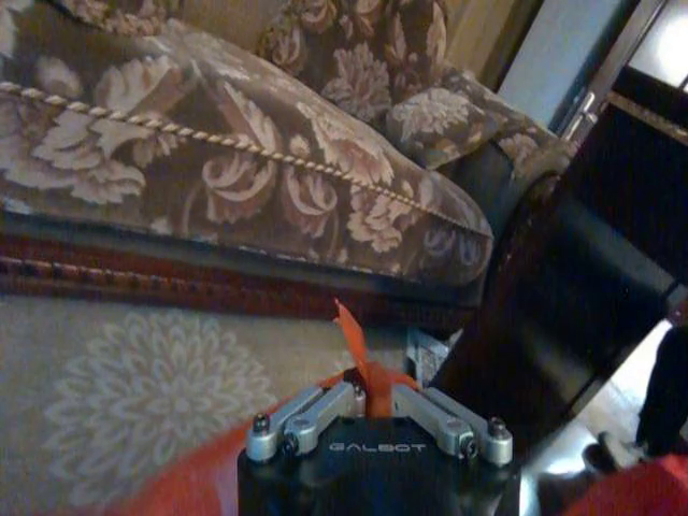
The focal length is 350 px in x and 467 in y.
Let me know whether the spot at pixel (622, 239) is farther from the camera than 40 cm. (Y/N)
=> Y.
Tell me the distance from the viewpoint to the spot at pixel (556, 40). Tell me briefly.
=> Estimated at 229.0 cm.
For this image, determine the depth of the spot at pixel (527, 271). Tell me briefly.
=> Estimated at 66.8 cm.
What is the depth value of the spot at pixel (47, 128)? Tell me briefly.
=> It's 49.5 cm away.
From where this photo was taken, how far away is the spot at pixel (244, 133)? Tell me briefly.
=> Its depth is about 65.3 cm.
How far does the spot at pixel (27, 229) lie from the point of view of this shot? Tell me briefly.
=> Approximately 61.3 cm.
camera to the spot at pixel (231, 33) distance pls
Tell me briefly.
=> I'd say 126.5 cm.
Estimate how far the spot at pixel (231, 33) lies from the spot at pixel (622, 239) in the physical scene. Tell me briefly.
=> It's about 126.7 cm.
